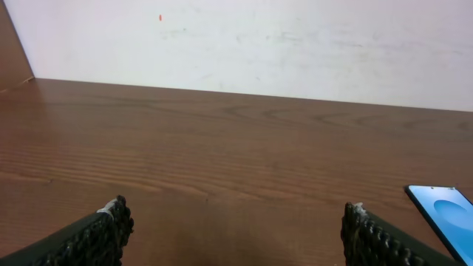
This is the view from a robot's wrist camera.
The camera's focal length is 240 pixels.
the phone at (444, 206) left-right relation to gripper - right
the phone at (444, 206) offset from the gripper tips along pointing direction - 172 mm
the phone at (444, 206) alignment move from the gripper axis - right 276 mm, then down 156 mm
